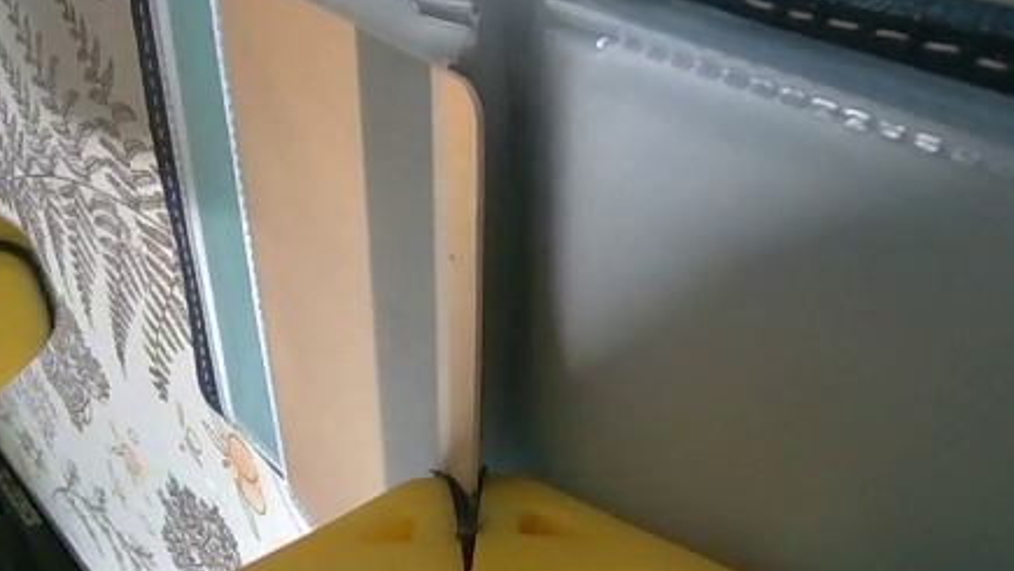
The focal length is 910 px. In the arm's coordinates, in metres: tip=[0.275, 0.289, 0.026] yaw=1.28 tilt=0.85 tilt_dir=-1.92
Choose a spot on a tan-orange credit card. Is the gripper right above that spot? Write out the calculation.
Tan-orange credit card: pixel (313, 229)
Where the gripper would land: (518, 491)
Gap right in the picture ≈ -0.032 m
Gap up in the picture ≈ 0.021 m
Picture right, in the arm's axes = (cos(yaw), sin(yaw)) = (cos(1.28), sin(1.28)) = (0.287, 0.958)
Picture up, in the arm's axes = (-sin(yaw), cos(yaw)) = (-0.958, 0.287)
Move = gap right · picture right + gap up · picture up = -0.032 · (0.287, 0.958) + 0.021 · (-0.958, 0.287) = (-0.029, -0.025) m
Goal = tip + move = (0.275, 0.289) + (-0.029, -0.025) = (0.246, 0.264) m
Distance to move = √((-0.029)² + (-0.025)²) = 0.038 m
Lined up (within 0.02 m)? 0.038 ≥ 0.02, so no
